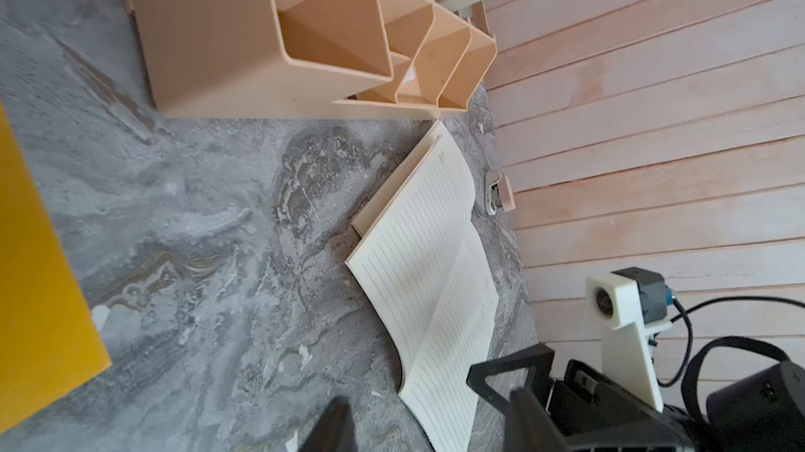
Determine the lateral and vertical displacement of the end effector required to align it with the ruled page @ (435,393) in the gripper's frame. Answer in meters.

Right by 0.004 meters / down by 0.255 meters

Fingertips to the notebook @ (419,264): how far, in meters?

About 0.290 meters

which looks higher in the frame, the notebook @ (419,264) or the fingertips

The notebook @ (419,264)

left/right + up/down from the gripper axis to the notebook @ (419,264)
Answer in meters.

Left by 0.011 meters / down by 0.152 meters

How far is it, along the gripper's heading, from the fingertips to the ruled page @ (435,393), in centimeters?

About 19.3 centimeters

